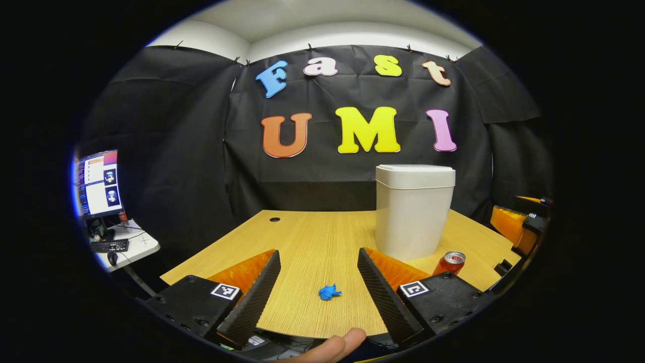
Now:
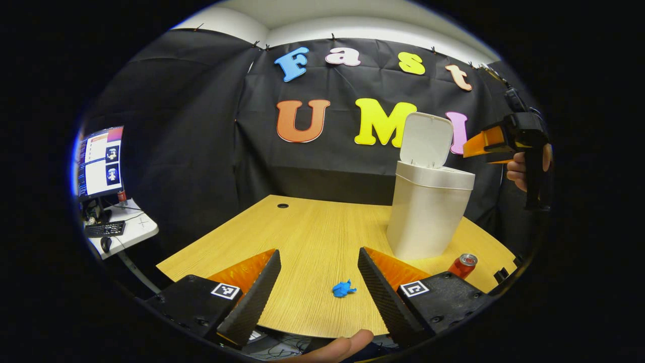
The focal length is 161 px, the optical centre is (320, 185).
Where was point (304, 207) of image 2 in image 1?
[295, 219]
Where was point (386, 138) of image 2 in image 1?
[368, 144]
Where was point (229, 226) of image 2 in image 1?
[224, 240]
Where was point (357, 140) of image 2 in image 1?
[340, 149]
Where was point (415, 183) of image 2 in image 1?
[391, 187]
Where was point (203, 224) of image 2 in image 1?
[202, 241]
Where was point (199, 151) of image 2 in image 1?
[191, 171]
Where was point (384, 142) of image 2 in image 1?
[367, 148]
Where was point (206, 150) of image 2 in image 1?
[198, 170]
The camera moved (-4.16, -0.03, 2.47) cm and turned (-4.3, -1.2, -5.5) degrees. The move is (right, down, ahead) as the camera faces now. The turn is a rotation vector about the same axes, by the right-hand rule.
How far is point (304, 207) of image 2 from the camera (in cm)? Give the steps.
In image 1: (295, 219)
Lens distortion: small
With the camera's turn undone = (295, 219) rotated by (4.3, 1.2, 5.5) degrees = (296, 204)
Disparity in x = 296 - 304 = -8 px, too small to triangulate
Estimated depth ≈ 70.2 cm
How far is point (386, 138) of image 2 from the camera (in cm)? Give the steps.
In image 1: (368, 144)
Lens distortion: too large to triangulate
Estimated depth ≈ 74.4 cm
